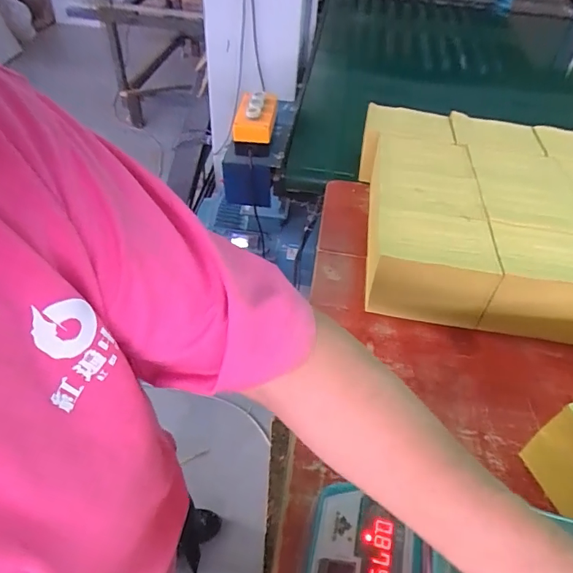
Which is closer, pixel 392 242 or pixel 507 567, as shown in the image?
pixel 507 567

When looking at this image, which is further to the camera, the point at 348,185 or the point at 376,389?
the point at 348,185

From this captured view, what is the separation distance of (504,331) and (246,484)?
3.211 feet

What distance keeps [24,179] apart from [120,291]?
0.067 metres

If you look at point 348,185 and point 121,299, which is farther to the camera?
point 348,185

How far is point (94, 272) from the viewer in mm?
214

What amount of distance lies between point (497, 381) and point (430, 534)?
0.368 metres

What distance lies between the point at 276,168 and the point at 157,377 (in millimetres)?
630

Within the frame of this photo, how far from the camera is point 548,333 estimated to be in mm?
632

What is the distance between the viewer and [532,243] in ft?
2.032

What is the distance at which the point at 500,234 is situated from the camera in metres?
0.623

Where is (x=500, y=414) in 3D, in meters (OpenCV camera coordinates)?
(0.270, 0.161, 0.559)

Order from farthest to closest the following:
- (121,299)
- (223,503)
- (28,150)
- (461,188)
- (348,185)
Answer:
(223,503)
(348,185)
(461,188)
(121,299)
(28,150)

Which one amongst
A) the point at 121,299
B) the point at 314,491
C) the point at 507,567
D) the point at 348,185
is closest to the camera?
the point at 121,299

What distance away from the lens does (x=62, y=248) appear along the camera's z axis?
199 millimetres

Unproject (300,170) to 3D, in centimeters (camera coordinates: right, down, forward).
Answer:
(2.9, -23.8, 90.7)

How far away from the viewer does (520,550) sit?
0.248 m

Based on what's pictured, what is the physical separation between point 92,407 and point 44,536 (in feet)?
0.190

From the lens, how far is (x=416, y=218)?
65.4 centimetres

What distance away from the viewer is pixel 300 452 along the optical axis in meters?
0.500

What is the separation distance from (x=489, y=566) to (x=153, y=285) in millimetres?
250

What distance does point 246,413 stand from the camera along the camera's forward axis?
1.421m

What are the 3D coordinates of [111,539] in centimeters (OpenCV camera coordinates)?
(-9.2, 13.3, 23.3)
